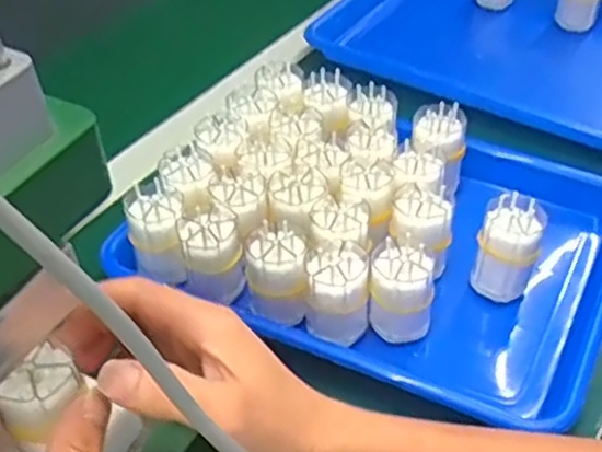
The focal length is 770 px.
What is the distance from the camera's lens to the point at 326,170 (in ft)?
1.759

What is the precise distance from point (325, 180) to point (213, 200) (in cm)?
7.7

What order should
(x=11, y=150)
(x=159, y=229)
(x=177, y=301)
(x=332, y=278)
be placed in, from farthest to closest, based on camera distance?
(x=159, y=229)
(x=332, y=278)
(x=177, y=301)
(x=11, y=150)

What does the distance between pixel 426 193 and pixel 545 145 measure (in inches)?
8.64

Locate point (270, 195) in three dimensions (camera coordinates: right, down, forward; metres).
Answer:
(-0.020, -0.020, 0.520)

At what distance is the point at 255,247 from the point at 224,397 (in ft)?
0.474

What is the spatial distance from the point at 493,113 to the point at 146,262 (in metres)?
0.339

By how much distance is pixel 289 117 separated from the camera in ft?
1.911

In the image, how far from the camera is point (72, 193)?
0.942ft

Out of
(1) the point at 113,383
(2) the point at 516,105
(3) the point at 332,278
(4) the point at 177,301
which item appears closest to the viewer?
(1) the point at 113,383

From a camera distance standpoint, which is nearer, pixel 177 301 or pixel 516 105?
pixel 177 301

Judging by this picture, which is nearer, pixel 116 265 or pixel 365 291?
pixel 365 291

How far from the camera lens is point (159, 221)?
506 millimetres

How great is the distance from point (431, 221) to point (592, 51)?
0.395 metres

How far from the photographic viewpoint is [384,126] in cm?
57.2

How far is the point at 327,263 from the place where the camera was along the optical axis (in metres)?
0.468

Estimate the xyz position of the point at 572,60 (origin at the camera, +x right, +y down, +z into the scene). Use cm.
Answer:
(27.5, -16.6, 78.2)

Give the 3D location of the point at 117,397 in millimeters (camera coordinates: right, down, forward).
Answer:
(-82, 77, 344)

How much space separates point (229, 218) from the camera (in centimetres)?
50.2

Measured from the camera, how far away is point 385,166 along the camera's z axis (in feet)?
1.754

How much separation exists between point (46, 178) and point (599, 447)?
0.964ft

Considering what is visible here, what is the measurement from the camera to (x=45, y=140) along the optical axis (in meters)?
0.275

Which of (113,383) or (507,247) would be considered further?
(507,247)
